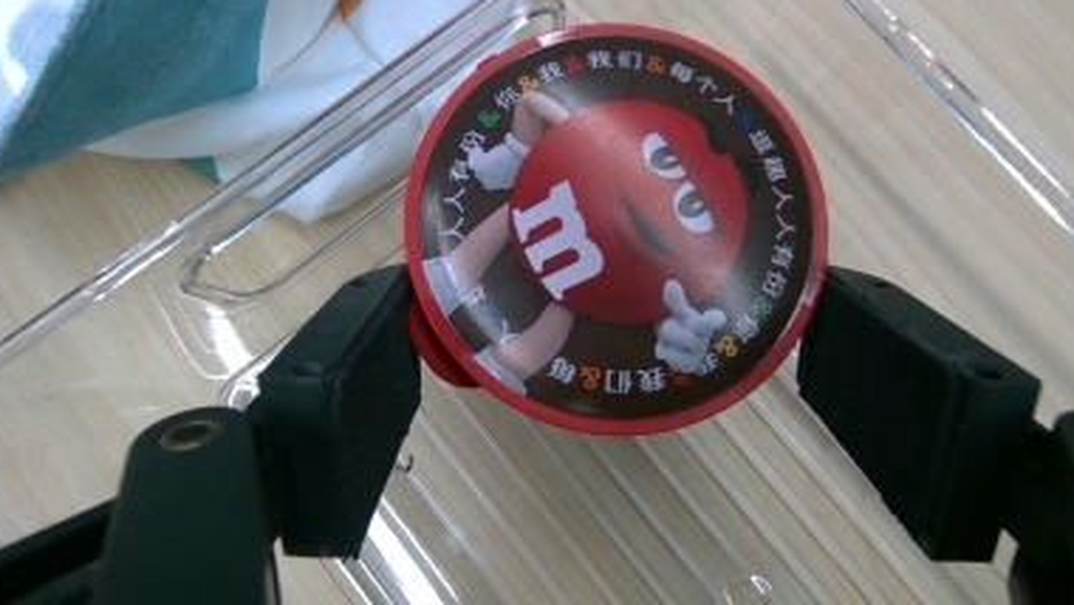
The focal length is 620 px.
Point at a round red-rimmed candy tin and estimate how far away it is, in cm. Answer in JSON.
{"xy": [617, 216], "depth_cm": 8.1}
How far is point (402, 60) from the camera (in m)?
0.152
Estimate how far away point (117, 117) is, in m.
0.121
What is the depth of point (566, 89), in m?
0.083
